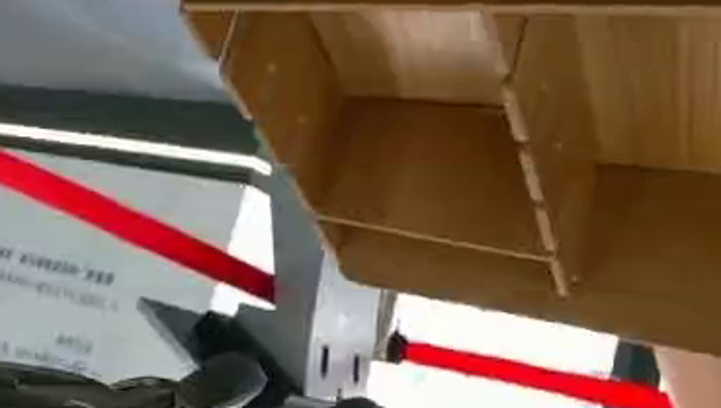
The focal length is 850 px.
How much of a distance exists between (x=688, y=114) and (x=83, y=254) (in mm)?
3592

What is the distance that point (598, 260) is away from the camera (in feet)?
0.959

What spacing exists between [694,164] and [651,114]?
2.6 centimetres

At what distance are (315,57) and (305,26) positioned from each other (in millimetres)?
13

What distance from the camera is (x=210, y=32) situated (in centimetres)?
26.9

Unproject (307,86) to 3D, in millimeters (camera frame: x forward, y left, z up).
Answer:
(313, 20, 43)

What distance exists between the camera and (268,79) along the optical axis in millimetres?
295

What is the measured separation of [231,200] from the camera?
3462 millimetres

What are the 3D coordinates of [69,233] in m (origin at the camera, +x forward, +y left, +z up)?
(3.666, 1.268, -0.129)

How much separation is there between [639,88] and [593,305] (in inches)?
2.93

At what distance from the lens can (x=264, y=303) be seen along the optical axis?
137.5 cm

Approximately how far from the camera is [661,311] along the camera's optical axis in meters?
0.277

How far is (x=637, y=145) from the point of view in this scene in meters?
0.288

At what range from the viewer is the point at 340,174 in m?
0.324

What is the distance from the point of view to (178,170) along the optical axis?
3585 mm

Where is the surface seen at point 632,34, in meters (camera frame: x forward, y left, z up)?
(0.252, -0.080, 0.050)

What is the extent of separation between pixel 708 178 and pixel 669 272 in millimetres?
34

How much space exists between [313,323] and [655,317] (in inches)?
41.81
